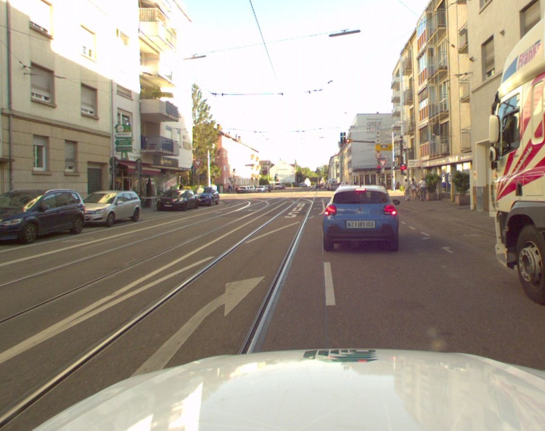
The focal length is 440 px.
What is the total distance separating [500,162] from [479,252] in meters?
3.40

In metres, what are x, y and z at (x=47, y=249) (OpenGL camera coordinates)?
(-5.76, -0.83, -12.68)

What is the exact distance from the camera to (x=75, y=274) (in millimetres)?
8520

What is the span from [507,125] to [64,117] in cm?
2300

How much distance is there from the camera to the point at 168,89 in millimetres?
38974

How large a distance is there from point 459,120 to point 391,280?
72.0 feet

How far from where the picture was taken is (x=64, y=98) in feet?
78.4

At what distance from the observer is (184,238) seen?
13363 millimetres

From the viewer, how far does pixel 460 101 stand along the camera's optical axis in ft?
75.7

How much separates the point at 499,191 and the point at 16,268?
903cm

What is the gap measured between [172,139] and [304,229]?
92.9 ft

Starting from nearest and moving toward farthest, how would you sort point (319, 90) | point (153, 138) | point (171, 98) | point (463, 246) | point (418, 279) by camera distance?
point (418, 279)
point (463, 246)
point (319, 90)
point (153, 138)
point (171, 98)

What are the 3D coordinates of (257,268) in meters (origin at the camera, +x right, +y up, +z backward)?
(-0.20, -0.92, -8.09)

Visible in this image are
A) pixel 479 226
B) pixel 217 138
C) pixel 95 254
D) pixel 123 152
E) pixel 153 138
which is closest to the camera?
pixel 95 254

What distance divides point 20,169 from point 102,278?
15302 millimetres

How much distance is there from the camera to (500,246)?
638 centimetres

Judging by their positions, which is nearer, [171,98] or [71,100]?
[71,100]

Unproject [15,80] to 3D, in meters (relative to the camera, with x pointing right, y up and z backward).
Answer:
(-10.79, 5.75, -20.32)

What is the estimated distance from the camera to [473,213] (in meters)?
17.6

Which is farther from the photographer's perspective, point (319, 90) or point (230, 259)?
point (319, 90)

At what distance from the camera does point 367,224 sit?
921cm

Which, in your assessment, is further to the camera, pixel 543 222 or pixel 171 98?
pixel 171 98

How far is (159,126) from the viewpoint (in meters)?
37.1
